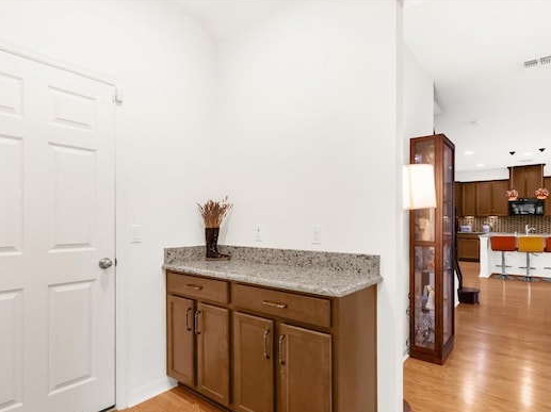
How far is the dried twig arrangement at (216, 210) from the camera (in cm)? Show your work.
Edge pixels: (197, 206), (232, 206)
True span ≈ 29.5 cm
Apparent span = 232 - 197 = 35 px
Focal length ≈ 330 px
Distance = focal length × true span / apparent span = 330 × 29.5 / 35 = 278.1 cm
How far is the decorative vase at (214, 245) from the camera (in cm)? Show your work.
Edge pixels: (217, 226), (217, 259)
True span ≈ 27.3 cm
Apparent span = 259 - 226 = 33 px
Distance = focal length × true span / apparent span = 330 × 27.3 / 33 = 273.0 cm
